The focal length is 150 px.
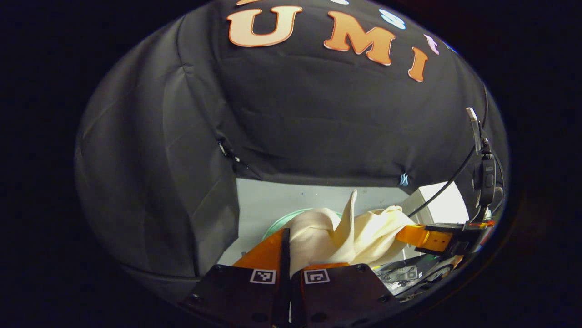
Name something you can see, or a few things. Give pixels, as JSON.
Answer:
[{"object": "cream garment", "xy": [336, 230]}]

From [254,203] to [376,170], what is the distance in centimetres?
105.7

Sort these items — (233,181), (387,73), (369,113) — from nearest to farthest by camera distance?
(387,73) < (369,113) < (233,181)

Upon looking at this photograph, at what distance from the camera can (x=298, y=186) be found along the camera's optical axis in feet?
3.908

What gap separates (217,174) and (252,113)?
493 mm

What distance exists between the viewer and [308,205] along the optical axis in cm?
107.7

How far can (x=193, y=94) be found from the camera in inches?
21.30

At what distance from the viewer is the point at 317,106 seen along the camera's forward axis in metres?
0.682

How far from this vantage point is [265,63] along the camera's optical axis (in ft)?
1.618

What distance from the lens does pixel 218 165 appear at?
0.870 meters

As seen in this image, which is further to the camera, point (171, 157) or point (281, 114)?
point (281, 114)

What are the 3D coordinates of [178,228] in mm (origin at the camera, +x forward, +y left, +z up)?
(455, 519, -325)

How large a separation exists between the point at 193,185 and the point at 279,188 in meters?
0.679

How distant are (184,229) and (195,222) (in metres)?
0.101

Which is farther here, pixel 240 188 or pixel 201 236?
pixel 240 188

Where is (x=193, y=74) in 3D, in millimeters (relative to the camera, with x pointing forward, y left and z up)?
(466, 491, 521)

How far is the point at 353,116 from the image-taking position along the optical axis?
722 millimetres

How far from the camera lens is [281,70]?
525 millimetres
